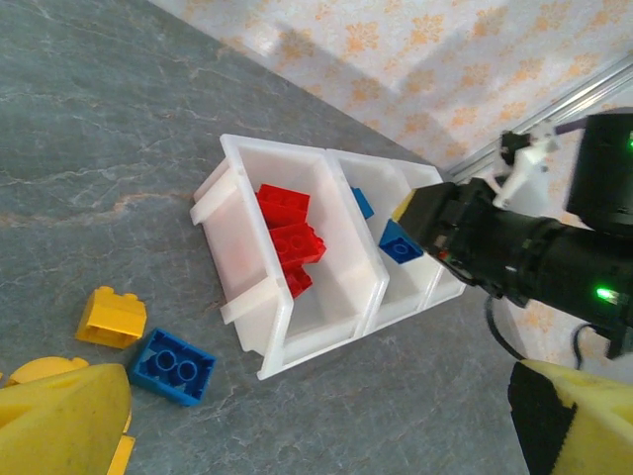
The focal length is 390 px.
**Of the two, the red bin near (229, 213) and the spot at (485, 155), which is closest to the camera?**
It's the red bin near (229, 213).

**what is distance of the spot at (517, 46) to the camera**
60.9 cm.

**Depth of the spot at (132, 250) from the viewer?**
Somewhere near 29.2 cm.

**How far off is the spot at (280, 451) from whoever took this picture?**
I'd estimate 29.6 cm.

